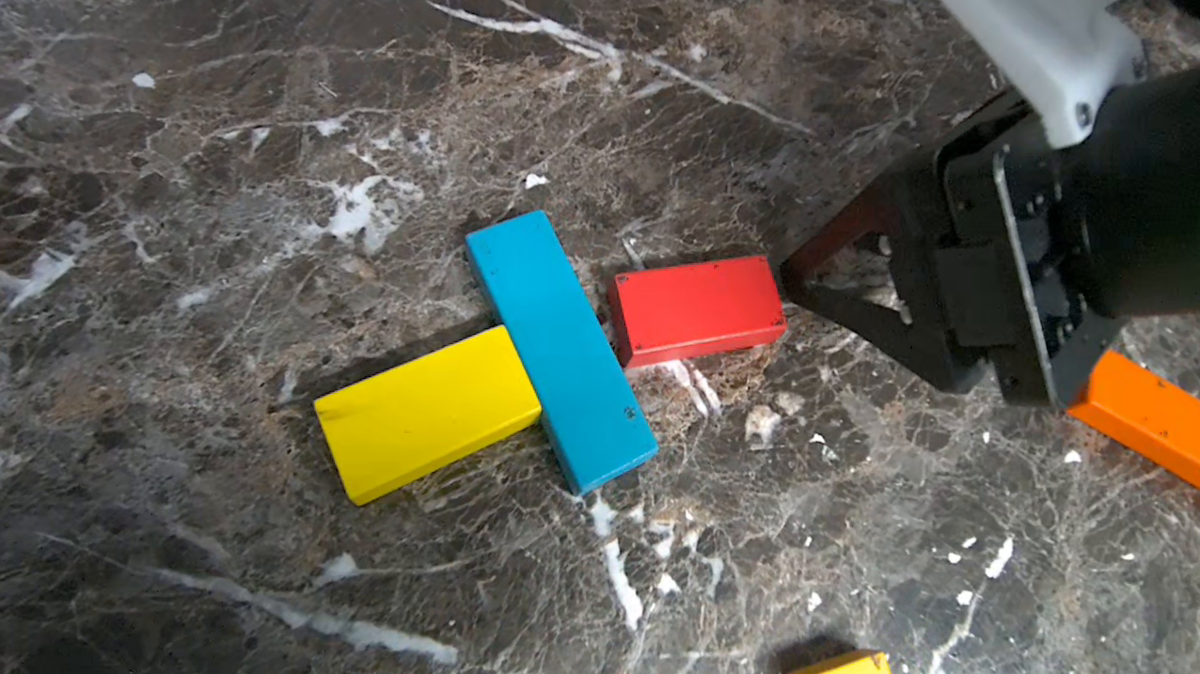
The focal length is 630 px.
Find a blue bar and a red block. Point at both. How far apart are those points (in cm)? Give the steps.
Blue bar: at (596, 427), depth ≈ 20.3 cm
Red block: at (697, 309), depth ≈ 22.5 cm
Difference across the image ≈ 5.0 cm
Depth difference = 22.5 - 20.3 = 2.2 cm
Straight-line distance = √(difference across the image² + depth difference²) = √(5.0² + 2.2²) = 5.5 cm
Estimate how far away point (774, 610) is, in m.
0.21
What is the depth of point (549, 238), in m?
0.22
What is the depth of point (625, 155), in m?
0.26
